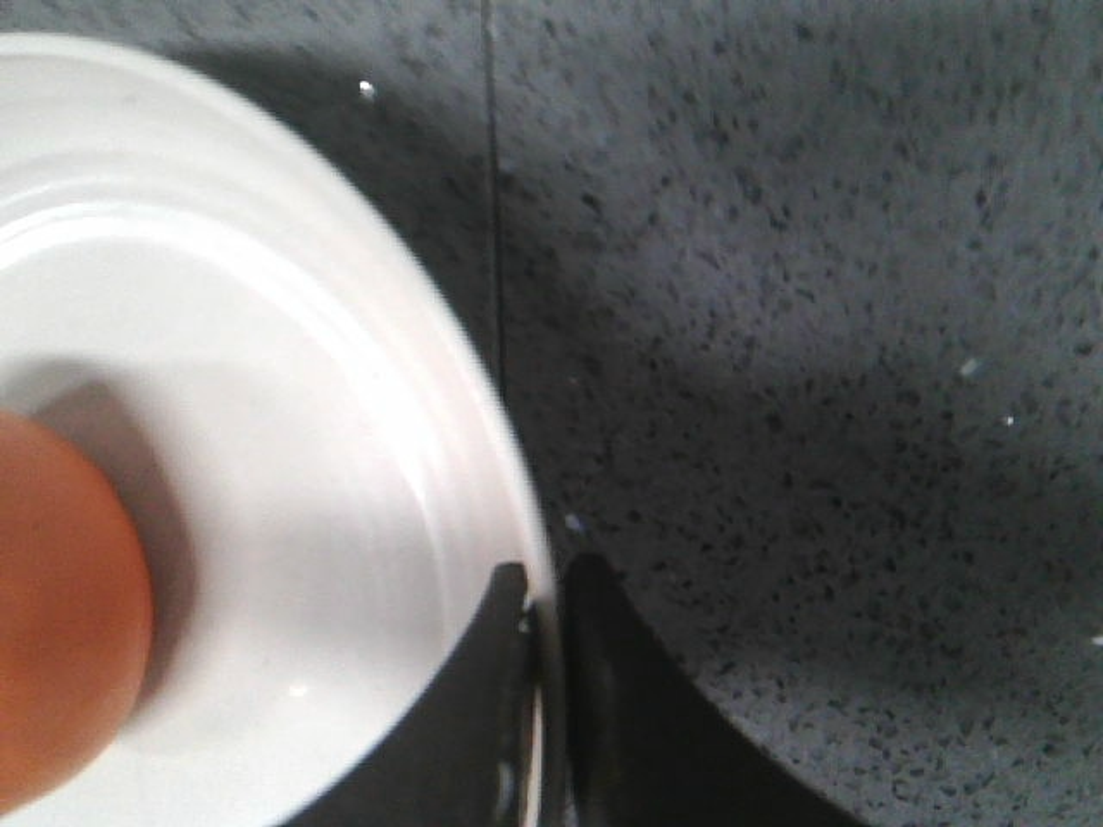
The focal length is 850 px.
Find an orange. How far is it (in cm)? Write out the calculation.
Pixel: (74, 576)
Endpoints: (75, 450), (75, 772)
Size in pixels = 772 - 450 = 322 px
Physical size: about 5.5 cm
Distance = focal length * physical size / size in pixels = 850 * 5.5 / 322 = 14.5 cm
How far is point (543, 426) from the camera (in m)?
0.170
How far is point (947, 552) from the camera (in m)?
0.162
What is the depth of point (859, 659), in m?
0.164
